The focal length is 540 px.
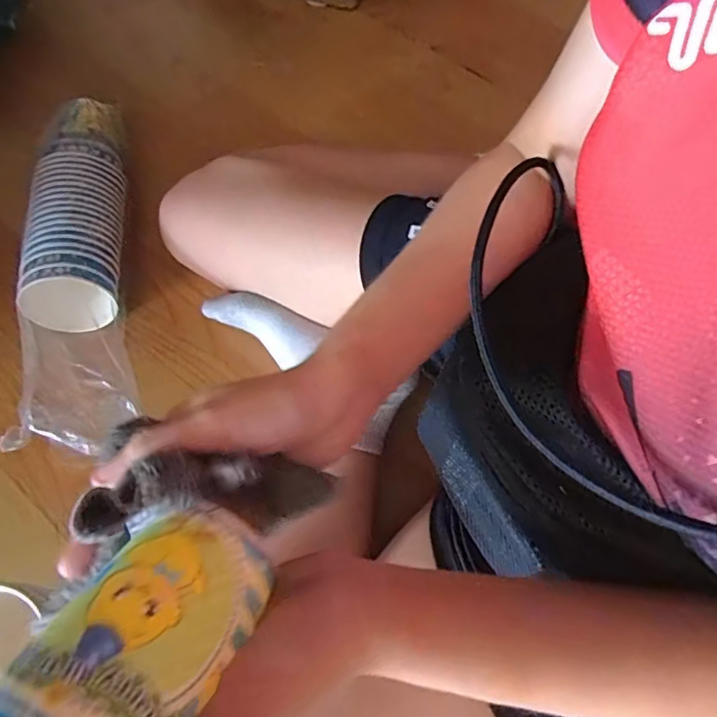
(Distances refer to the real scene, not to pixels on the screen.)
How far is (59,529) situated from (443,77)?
2.314 feet

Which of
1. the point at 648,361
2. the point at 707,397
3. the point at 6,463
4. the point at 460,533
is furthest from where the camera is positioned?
the point at 6,463

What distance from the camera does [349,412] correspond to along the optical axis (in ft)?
0.86

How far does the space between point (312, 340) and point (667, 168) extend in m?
0.34

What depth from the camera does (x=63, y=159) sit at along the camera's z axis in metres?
0.55

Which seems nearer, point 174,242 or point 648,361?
point 648,361

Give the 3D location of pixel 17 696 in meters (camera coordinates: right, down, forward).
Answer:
(-0.101, 0.100, 0.158)

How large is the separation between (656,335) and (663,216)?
0.140 ft

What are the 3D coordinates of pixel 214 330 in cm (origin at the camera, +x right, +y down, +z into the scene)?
(-15.3, -3.0, 56.6)

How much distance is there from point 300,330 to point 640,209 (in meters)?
0.33

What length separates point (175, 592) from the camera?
190 mm

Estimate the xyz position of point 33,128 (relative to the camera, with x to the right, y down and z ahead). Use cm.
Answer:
(-43.7, -30.9, 70.1)

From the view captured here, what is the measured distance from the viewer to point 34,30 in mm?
718

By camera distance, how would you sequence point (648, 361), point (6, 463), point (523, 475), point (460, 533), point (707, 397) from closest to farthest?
point (707, 397) < point (648, 361) < point (523, 475) < point (460, 533) < point (6, 463)

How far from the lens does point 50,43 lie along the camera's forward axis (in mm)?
721

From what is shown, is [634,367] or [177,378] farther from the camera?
[177,378]

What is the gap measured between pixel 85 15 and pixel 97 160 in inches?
14.40

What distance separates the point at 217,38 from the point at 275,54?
0.09 metres

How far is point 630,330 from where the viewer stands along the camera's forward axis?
0.701ft

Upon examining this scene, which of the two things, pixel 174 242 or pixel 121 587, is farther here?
pixel 174 242

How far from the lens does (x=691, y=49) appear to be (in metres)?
0.18

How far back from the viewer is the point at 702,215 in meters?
0.18

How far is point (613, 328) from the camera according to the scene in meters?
0.22
